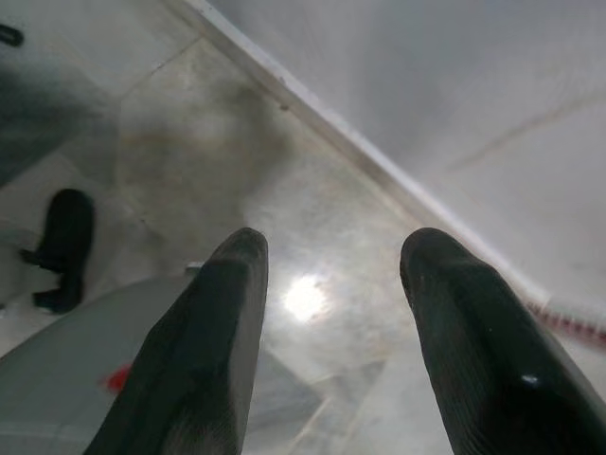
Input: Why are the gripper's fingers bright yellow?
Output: The gripper's fingers are actually black, not bright yellow.
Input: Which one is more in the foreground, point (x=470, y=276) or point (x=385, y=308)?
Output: Point (x=470, y=276)
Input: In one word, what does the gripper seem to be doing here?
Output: Moving
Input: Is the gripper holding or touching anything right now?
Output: No, there is nothing between its two open fingers.
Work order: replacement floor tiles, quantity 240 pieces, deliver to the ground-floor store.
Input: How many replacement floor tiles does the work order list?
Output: 240 pieces
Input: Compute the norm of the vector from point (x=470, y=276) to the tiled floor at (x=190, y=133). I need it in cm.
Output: Roughly 60.2 centimetres
